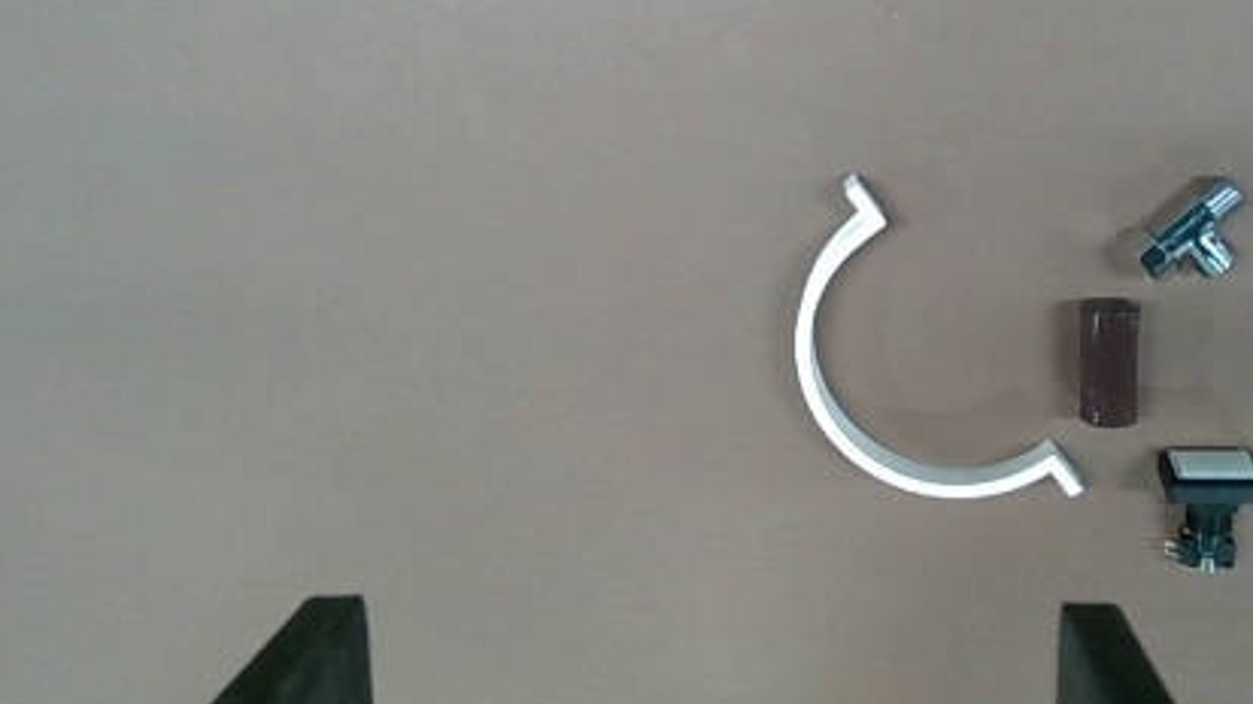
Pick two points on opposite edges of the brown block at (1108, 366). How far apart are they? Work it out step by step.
Real span ≈ 6.6 cm
Edges: (1108, 298), (1108, 429)
Apparent span = 429 - 298 = 131 px
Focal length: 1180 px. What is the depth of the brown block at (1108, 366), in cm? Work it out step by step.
Depth = focal length · real span / apparent span = 1180 · 6.6 / 131 = 59.5 cm
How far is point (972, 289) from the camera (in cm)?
61.0
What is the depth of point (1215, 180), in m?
0.59
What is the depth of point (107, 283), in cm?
65.8
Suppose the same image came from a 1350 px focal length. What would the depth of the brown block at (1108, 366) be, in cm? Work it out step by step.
Depth = focal length · real span / apparent span = 1350 · 6.6 / 131 = 68.0 cm
